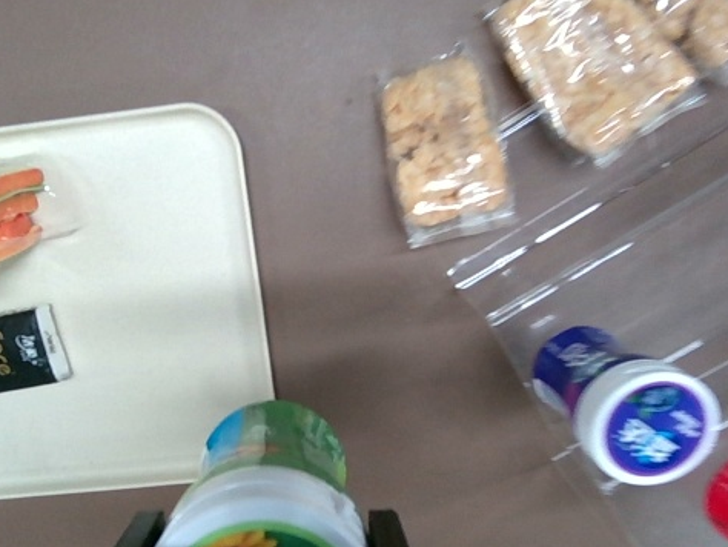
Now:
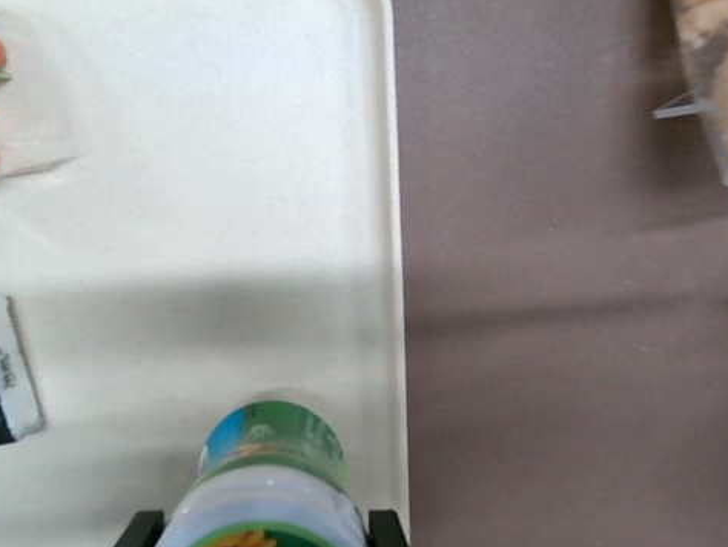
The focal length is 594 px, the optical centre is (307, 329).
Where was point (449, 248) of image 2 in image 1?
[288, 267]
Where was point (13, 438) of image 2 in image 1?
[56, 380]
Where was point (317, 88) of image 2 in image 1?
[208, 185]
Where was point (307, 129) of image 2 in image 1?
[205, 207]
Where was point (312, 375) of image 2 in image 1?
[219, 341]
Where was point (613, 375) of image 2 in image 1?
[391, 335]
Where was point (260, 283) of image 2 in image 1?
[186, 291]
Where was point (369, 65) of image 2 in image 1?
[234, 172]
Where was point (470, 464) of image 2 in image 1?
[314, 390]
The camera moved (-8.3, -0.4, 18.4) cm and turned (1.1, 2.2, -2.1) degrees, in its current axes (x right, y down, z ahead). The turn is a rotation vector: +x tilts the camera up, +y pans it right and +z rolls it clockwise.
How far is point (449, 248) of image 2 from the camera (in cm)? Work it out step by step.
Match in image 1: (288, 267)
Lens distortion: small
Without the rotation = (288, 267) rotated by (-1.1, -2.2, 2.1) degrees = (267, 277)
Disparity in x = 267 − 449 = -182 px
Pixels from centre = 267 − 307 = -40 px
Depth = (focal length × move right − pixels from centre × move ahead) / disparity = (594 × (-8.3) − (-40) × 18.4) / (-182) = (-4930.2 − (-736)) / (-182) = -4194.2 / (-182) = 23.0 cm
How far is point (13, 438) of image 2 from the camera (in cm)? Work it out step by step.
Match in image 1: (56, 380)
Lens distortion: small
Without the rotation = (56, 380) rotated by (-1.1, -2.2, 2.1) degrees = (26, 383)
Disparity in y = 383 − 438 = -55 px
Pixels from centre = 383 − 329 = 54 px
Depth = (focal length × move down − pixels from centre × move ahead) / disparity = (594 × (-0.4) − 54 × 18.4) / (-55) = (-237.6 − 993.6) / (-55) = -1231.2 / (-55) = 22.4 cm
